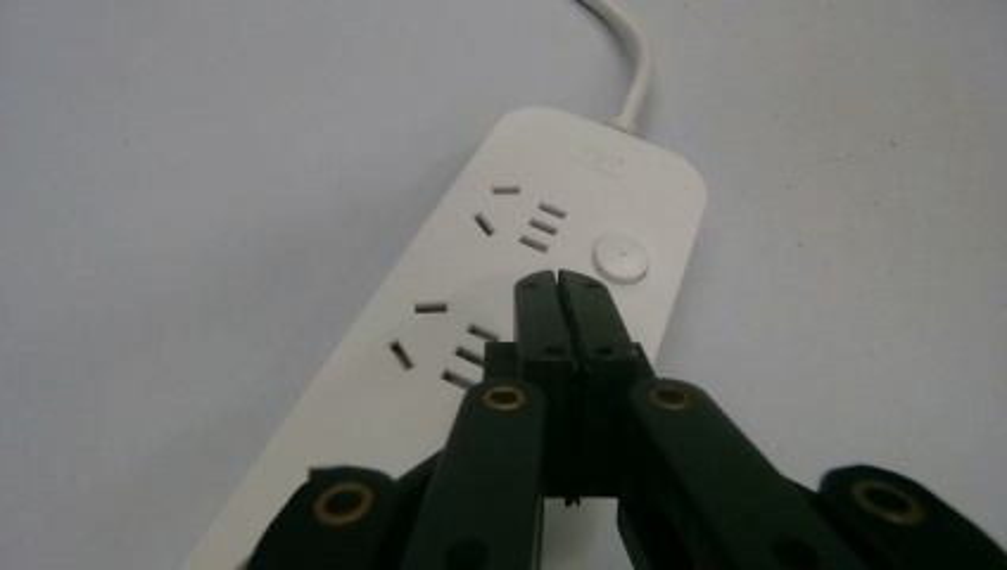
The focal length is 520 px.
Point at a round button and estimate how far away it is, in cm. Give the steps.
Location: (621, 255)
Endpoints: (594, 258), (647, 258)
Span in pixels = 647 − 594 = 53 px
Actual span ≈ 1.4 cm
Depth = focal length × actual span ÷ span in pixels = 520 × 1.4 ÷ 53 = 13.7 cm
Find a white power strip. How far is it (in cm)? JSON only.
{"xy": [571, 198], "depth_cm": 14.4}
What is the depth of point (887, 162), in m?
0.20
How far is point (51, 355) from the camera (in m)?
0.14
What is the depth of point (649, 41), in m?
0.22
